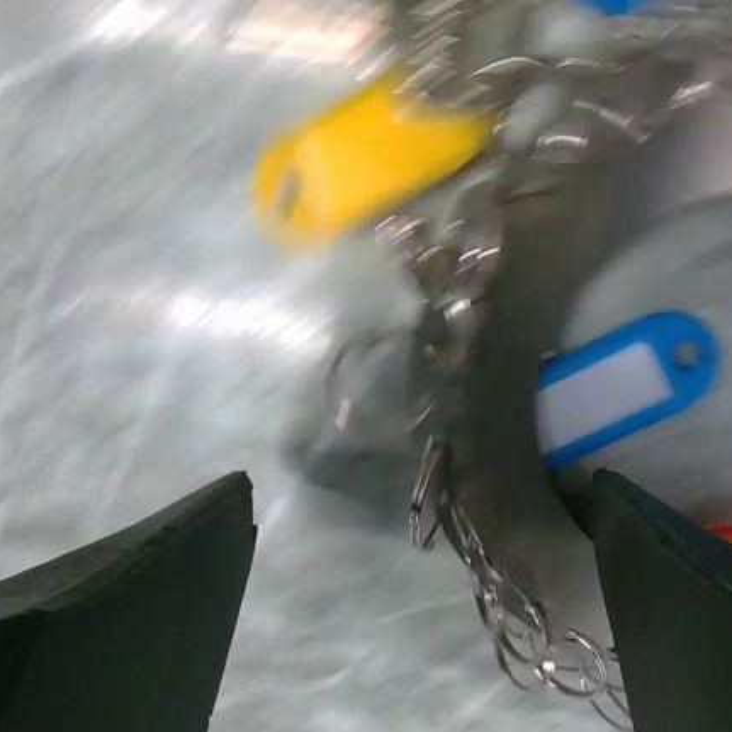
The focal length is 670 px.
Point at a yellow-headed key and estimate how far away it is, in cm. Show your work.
Location: (354, 162)
Endpoints: (337, 103), (395, 205)
Apparent span = √((395 - 337)² + (205 - 103)²) = 117 px
Physical span ≈ 2.2 cm
Distance from the camera = focal length · physical span / apparent span = 670 · 2.2 / 117 = 12.6 cm
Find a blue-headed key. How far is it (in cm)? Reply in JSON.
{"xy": [624, 381], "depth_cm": 13.6}
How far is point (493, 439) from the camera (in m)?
0.146
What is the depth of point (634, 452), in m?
0.146
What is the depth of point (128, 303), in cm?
15.2
